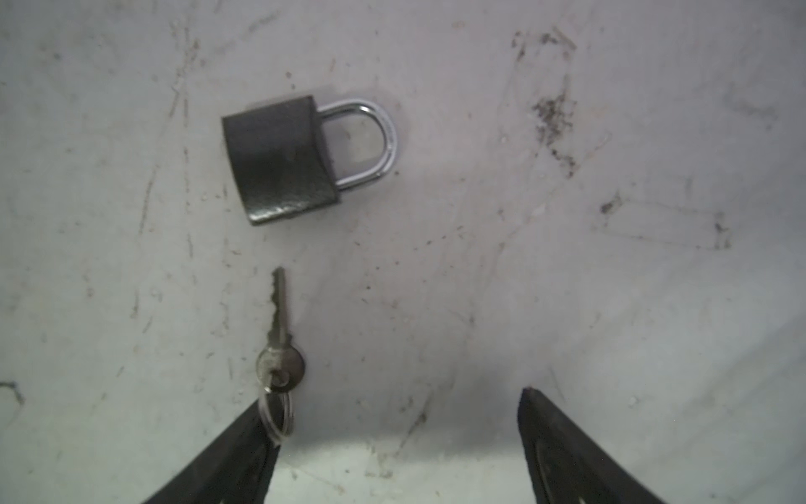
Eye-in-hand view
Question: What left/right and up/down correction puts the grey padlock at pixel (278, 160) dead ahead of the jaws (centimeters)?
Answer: left by 3.4, up by 7.0

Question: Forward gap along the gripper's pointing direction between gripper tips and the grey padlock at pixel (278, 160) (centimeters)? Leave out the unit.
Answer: 2.5

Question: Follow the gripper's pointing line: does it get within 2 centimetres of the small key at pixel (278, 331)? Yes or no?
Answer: no

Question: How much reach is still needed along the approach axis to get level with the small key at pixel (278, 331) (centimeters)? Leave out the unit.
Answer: 1.4

